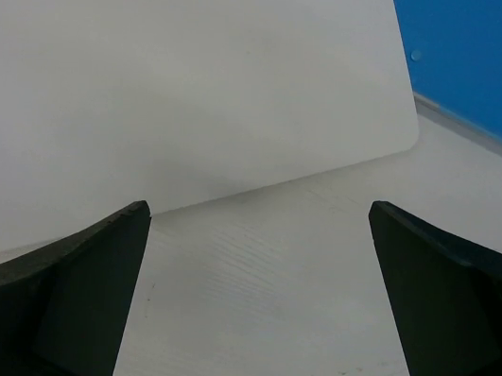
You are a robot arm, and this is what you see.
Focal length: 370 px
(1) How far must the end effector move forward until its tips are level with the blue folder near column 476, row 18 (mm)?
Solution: Still 164mm.
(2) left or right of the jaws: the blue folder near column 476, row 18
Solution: right
